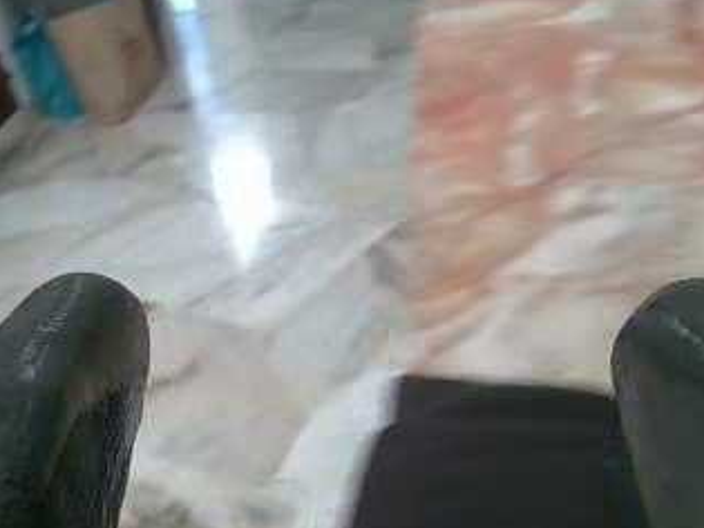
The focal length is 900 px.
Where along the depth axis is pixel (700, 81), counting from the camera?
38.3 centimetres
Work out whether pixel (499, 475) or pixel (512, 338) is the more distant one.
pixel (512, 338)
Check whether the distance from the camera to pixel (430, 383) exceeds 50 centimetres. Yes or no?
no
